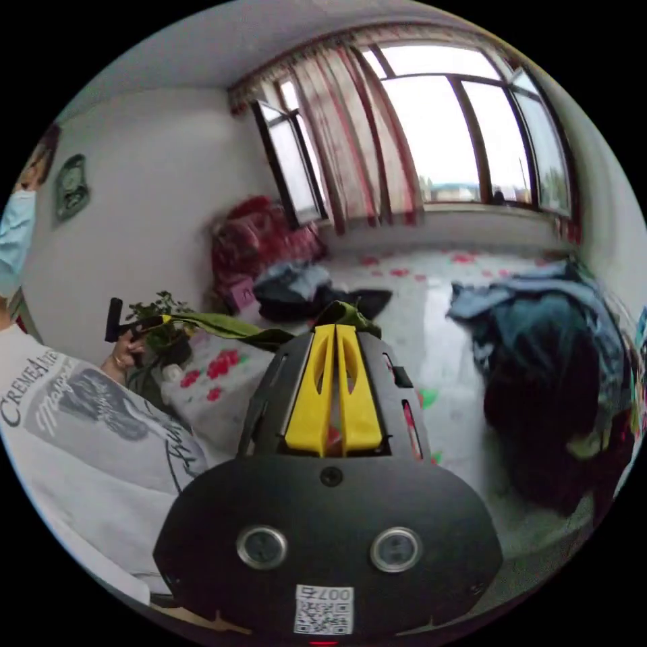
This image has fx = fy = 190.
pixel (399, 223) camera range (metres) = 2.0
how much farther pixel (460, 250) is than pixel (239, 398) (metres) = 1.0
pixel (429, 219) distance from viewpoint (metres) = 1.8
